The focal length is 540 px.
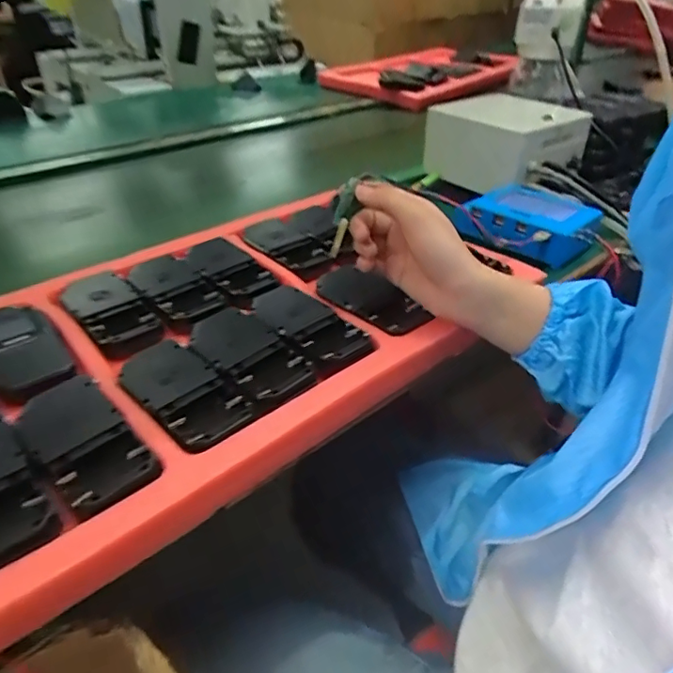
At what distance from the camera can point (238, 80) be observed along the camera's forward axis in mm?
1320

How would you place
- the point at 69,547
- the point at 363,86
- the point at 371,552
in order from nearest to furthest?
the point at 69,547, the point at 371,552, the point at 363,86

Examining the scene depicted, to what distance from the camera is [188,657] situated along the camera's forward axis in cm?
49.3

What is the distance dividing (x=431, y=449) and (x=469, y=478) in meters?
0.268

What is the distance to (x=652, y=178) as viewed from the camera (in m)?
0.330

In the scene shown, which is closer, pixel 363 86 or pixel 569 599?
pixel 569 599

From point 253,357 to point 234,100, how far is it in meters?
0.961

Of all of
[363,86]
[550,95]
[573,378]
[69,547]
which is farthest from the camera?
[363,86]

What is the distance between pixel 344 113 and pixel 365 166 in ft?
0.679

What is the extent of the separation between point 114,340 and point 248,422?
151 mm

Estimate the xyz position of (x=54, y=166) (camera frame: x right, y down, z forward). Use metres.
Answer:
(-0.442, -0.266, 0.840)

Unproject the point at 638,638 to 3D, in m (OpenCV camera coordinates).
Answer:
(0.126, 0.126, 0.224)

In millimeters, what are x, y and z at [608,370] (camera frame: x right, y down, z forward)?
(200, 25, 394)

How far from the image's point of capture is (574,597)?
282 mm

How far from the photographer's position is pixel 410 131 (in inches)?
41.94

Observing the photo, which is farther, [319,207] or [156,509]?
[319,207]

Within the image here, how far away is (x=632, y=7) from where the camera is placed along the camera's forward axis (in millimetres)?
1835

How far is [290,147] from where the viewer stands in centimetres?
98.8

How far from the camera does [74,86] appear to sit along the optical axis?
1.213 metres

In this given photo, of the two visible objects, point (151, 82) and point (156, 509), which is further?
point (151, 82)

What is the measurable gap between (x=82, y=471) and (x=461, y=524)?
359 mm

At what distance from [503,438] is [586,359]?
19.27 inches

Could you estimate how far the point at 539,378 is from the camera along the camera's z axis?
1.384 ft
